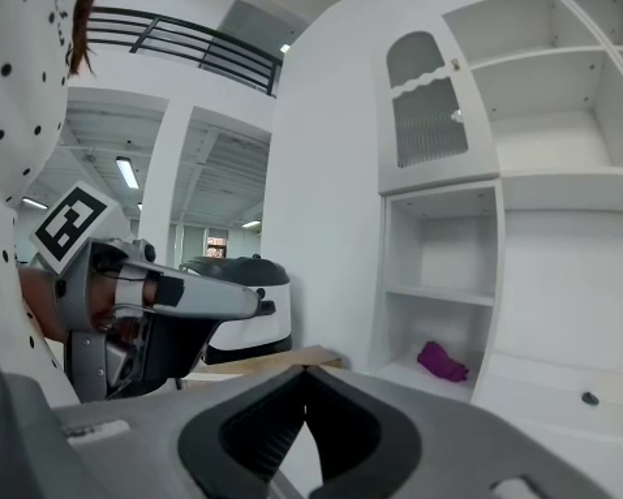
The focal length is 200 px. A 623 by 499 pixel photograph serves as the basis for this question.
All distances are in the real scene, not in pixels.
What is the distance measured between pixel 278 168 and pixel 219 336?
1.344 metres

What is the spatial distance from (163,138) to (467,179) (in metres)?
1.837

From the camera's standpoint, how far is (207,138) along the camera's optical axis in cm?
193.2

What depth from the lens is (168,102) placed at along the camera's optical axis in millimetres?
1225

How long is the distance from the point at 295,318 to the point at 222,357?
1.761ft

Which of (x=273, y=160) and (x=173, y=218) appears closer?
(x=273, y=160)

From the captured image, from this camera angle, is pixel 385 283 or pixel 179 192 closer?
pixel 385 283

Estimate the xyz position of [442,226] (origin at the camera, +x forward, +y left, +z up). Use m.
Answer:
(0.593, -0.435, 0.084)

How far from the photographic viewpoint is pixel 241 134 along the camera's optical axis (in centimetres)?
181.7

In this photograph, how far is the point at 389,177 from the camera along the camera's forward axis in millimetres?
494

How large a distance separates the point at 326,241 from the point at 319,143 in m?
0.621

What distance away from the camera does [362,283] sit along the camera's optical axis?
31.81 inches

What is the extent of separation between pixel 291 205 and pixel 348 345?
0.952m

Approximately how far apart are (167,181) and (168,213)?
9.44 inches

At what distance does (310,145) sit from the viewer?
122.4 cm

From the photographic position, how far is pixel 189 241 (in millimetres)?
4599

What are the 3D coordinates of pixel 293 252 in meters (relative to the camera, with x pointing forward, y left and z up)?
(1.260, 0.112, -0.016)

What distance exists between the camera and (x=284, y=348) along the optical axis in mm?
951

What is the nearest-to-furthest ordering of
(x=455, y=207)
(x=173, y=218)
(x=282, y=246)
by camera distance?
(x=455, y=207) < (x=282, y=246) < (x=173, y=218)

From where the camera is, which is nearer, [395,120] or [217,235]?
[395,120]

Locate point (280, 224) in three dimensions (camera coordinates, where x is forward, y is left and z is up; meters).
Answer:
(1.437, 0.224, 0.183)

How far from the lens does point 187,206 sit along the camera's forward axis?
4338mm

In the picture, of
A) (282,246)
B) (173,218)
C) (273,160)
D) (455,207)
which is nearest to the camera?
(455,207)
